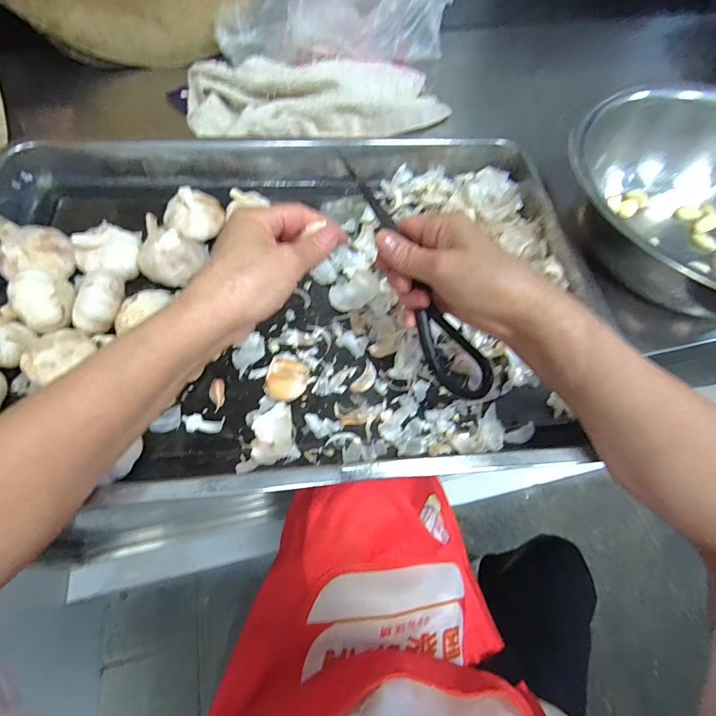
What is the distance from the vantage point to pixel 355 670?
1.116ft

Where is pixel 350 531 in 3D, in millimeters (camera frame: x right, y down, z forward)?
(-8, 176, 386)

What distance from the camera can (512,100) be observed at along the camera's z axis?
1.74 m

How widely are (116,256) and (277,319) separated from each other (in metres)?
0.16

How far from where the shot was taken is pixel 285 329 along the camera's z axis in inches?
14.66

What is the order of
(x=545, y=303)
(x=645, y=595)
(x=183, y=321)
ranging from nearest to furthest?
(x=183, y=321) < (x=545, y=303) < (x=645, y=595)

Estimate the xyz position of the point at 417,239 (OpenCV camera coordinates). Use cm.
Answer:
(4.4, -8.8, 28.6)

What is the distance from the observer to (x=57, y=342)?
0.32m

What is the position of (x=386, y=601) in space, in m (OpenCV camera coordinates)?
(0.028, 0.236, 0.369)

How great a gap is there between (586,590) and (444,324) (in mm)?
526

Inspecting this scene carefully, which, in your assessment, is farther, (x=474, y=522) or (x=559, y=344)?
(x=474, y=522)

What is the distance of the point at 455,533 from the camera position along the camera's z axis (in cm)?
56.8

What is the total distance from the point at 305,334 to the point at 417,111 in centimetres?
37.0

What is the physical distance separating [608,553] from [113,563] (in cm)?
118.3

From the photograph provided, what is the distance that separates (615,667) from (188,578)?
3.350 feet

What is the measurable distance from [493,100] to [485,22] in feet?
1.07

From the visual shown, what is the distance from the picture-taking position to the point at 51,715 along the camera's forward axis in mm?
724

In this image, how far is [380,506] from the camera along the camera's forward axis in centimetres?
40.1

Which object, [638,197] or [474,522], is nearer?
[638,197]

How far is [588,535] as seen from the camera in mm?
1008

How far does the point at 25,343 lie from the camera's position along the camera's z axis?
0.30 meters

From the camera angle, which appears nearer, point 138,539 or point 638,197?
point 638,197

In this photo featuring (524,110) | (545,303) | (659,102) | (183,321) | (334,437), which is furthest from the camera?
(524,110)
